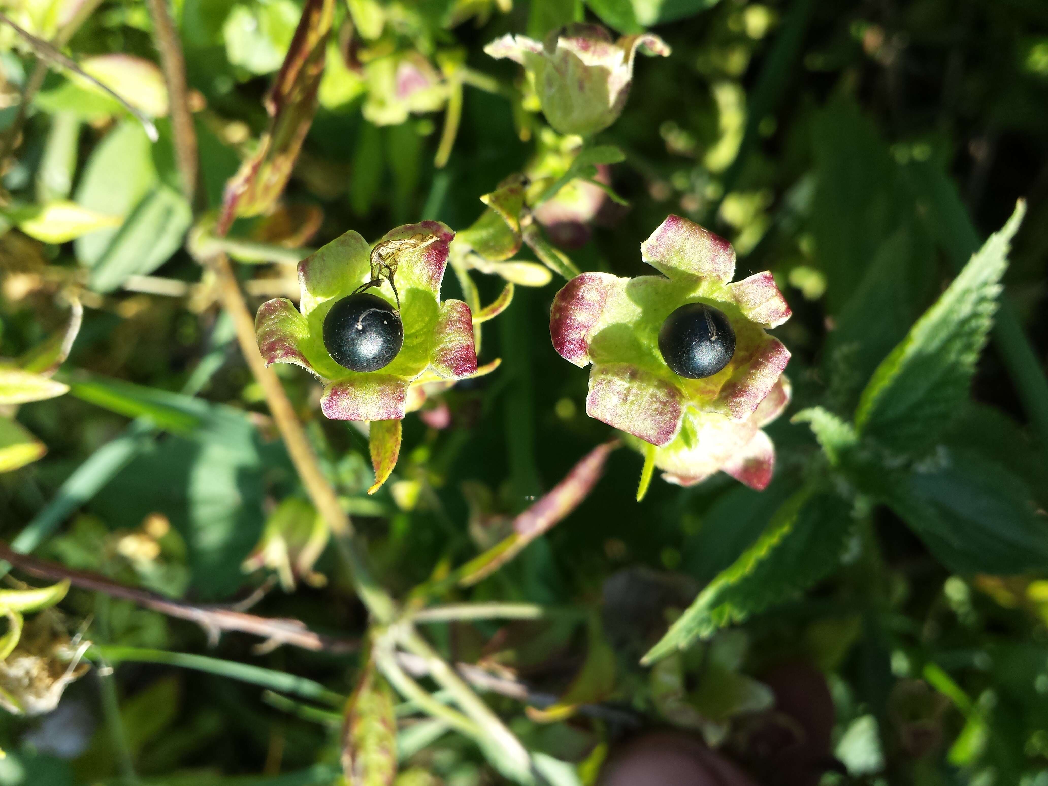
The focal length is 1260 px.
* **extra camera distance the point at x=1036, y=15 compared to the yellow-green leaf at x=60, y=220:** 0.033 metres
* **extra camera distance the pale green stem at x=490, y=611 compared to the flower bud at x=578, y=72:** 0.026 metres
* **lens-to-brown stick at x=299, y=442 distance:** 0.144 metres
